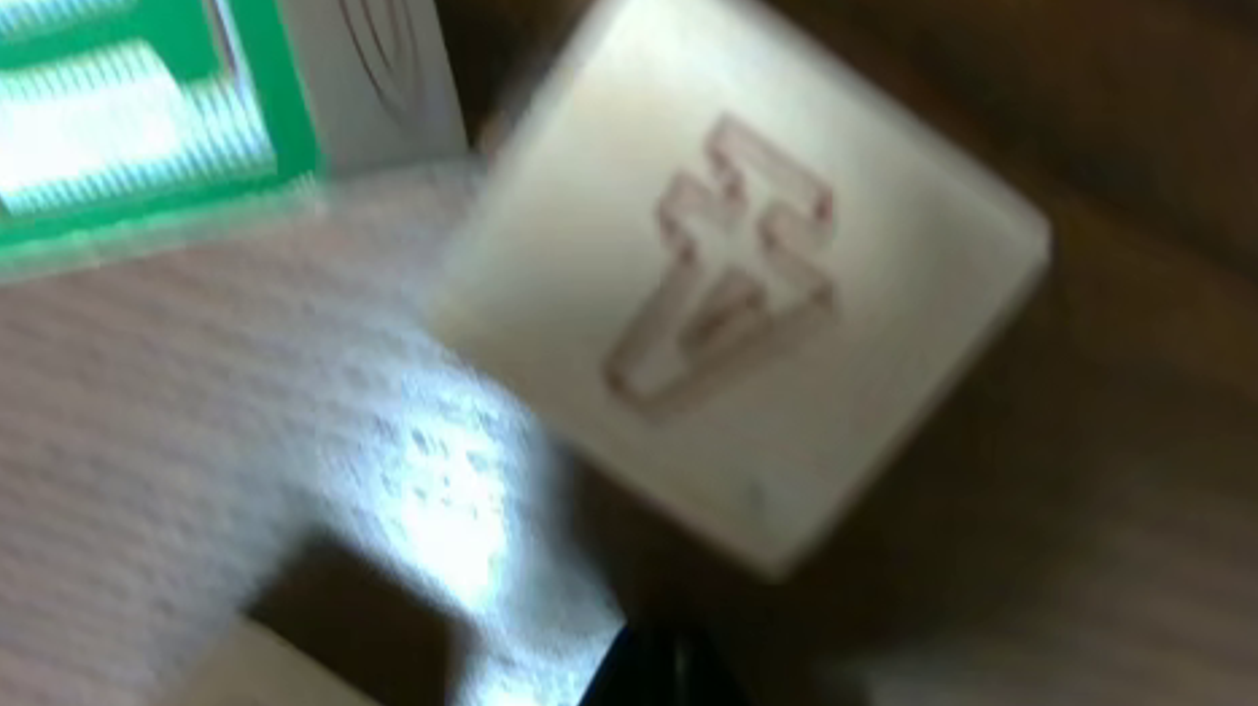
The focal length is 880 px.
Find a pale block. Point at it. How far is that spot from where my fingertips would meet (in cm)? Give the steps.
Where the fingertips would meet: at (649, 697), depth ~ 9.5 cm
Pale block: at (742, 268), depth ~ 5.2 cm
Ahead = object depth - fingertip depth = 5.2 - 9.5 = -4.3 cm
Right of the fingertips ~ 0.6 cm
Down from the fingertips ~ -4.1 cm
Distance = sqrt(ahead**2 + right**2 + down**2) = sqrt((-4.3)**2 + 0.6**2 + (-4.1)**2) = 6.0 cm
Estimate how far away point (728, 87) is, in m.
0.050
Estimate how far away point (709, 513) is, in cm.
5.6
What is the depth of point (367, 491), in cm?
9.5
